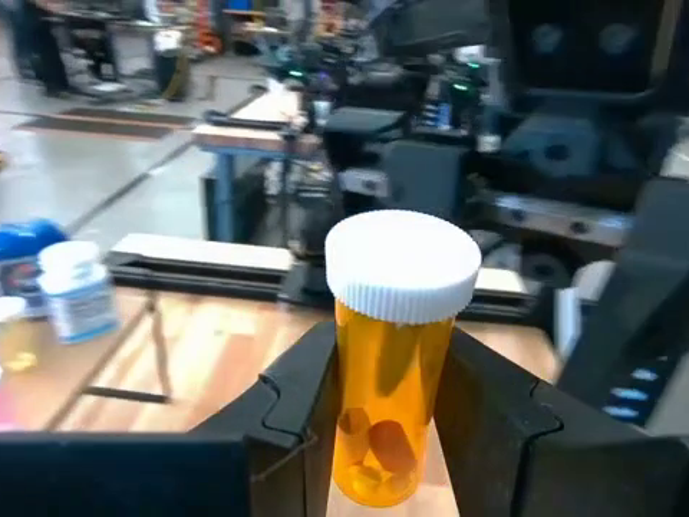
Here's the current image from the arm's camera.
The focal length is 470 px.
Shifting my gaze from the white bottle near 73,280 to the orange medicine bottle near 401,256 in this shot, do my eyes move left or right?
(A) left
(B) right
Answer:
B
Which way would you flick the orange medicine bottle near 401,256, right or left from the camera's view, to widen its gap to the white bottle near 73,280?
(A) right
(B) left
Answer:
A
